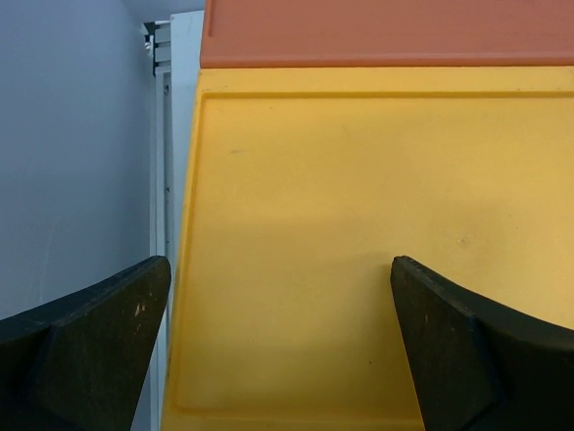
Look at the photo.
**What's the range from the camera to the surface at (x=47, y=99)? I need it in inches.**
Approximately 11.7 inches.

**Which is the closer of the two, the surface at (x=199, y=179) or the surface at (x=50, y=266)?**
The surface at (x=199, y=179).

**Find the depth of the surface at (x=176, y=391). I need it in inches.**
Approximately 5.6 inches.

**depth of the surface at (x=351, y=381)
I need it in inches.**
Approximately 5.6 inches.

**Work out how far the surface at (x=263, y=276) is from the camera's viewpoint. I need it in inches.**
Approximately 6.1 inches.

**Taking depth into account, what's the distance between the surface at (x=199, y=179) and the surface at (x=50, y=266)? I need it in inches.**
Approximately 7.4 inches.

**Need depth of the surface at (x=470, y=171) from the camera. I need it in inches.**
Approximately 6.4 inches.

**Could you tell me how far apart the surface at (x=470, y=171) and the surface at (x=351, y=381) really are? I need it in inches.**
Approximately 3.9 inches.

